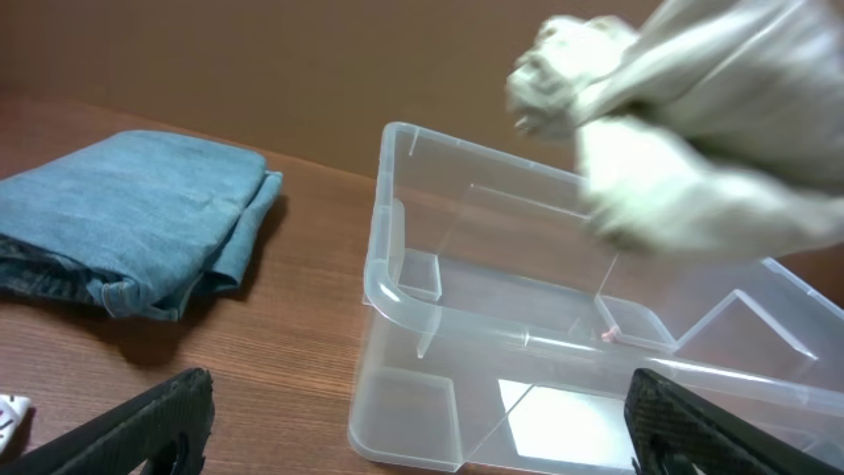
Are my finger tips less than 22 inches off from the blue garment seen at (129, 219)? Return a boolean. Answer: True
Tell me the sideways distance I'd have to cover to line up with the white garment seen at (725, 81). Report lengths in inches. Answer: It's 4.8 inches to the right.
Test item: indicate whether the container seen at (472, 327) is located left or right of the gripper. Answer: Easy: right.
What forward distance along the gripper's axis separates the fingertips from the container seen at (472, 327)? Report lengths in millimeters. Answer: 81 millimeters forward.
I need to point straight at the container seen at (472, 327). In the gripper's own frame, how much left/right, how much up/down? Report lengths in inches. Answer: Go 0.9 inches to the right and 1.8 inches down.
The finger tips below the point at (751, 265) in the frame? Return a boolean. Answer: True.
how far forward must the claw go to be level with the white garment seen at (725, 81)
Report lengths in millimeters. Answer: Approx. 110 millimeters.
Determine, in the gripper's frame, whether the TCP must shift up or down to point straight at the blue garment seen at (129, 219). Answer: The gripper should go down.
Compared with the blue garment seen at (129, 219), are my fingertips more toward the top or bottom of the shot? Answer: The fingertips are closer to the bottom edge than the blue garment seen at (129, 219).
